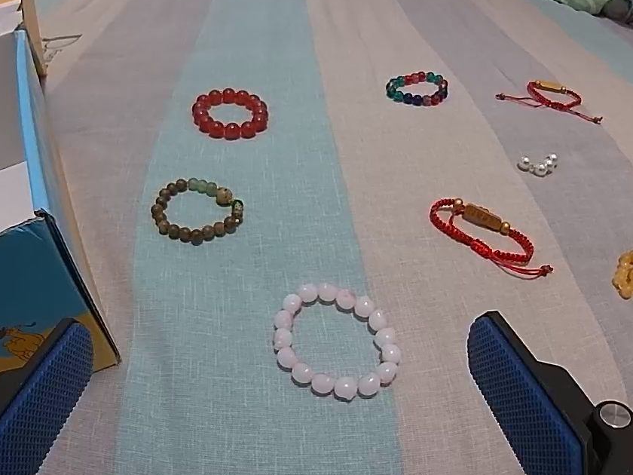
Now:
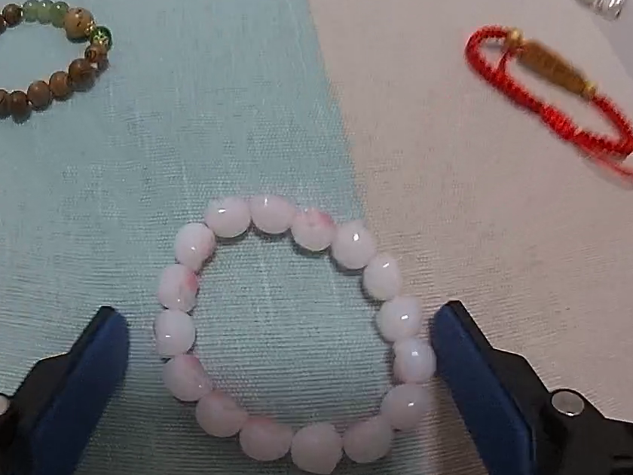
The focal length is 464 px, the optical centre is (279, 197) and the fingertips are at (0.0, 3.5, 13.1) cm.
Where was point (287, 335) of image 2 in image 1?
[333, 343]
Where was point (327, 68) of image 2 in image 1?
[355, 226]
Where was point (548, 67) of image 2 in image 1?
[478, 218]
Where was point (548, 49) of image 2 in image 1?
[480, 208]
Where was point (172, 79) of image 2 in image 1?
[278, 230]
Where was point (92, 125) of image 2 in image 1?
[236, 249]
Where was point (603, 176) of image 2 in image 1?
[510, 273]
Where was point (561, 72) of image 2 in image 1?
[486, 220]
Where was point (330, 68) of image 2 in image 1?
[356, 226]
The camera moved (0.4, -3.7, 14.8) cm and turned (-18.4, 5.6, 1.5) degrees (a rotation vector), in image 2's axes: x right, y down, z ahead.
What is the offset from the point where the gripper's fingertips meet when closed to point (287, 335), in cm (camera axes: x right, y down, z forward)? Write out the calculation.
Same point in image 1: (333, 343)
Lens distortion: small
Without the rotation = (333, 343) rotated by (18.4, -5.6, -1.5) degrees = (287, 188)
Disparity in y = 188 - 335 = -147 px
Pixels from centre = 188 - 197 = -9 px
Depth = (focal length · move down - pixels from centre · move ahead) / disparity = (464 · (-3.7) - (-9) · 14.8) / (-147) = (-1716.8 - (-133.2)) / (-147) = -1583.6 / (-147) = 10.8 cm
Right of the camera = (x - centre x) · depth / focal length = (287 - 279) · 10.8 / 464 = 0.2 cm
Down from the camera = (y - centre y) · depth / focal length = (335 - 197) · 10.8 / 464 = 3.2 cm
From the fingertips = (right, down, depth) - fingertips = (0.2, 3.2, 10.8) - (0.0, 3.5, 13.1) = (0.2, -0.3, -2.3) cm
Would the fingertips close on that exact spot? yes
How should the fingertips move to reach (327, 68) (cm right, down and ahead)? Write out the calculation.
Same point in image 1: (355, 226)
Lens distortion: small
Without the rotation = (355, 226) rotated by (18.4, -5.6, -1.5) degrees = (309, 73)
Disparity in x = 309 - 327 = -18 px
Pixels from centre = 309 - 279 = 30 px
Depth = (focal length · move right - pixels from centre · move ahead) / disparity = (464 · 0.4 - 30 · 14.8) / (-18) = (185.6 - 444) / (-18) = -258.4 / (-18) = 14.4 cm
Right of the camera = (x - centre x) · depth / focal length = (327 - 279) · 14.4 / 464 = 1.5 cm
Down from the camera = (y - centre y) · depth / focal length = (68 - 197) · 14.4 / 464 = -4.0 cm
From the fingertips = (right, down, depth) - fingertips = (1.5, -4.0, 14.4) - (0.0, 3.5, 13.1) = (1.5, -7.5, 1.3) cm
Would the fingertips close on that exact spot? no
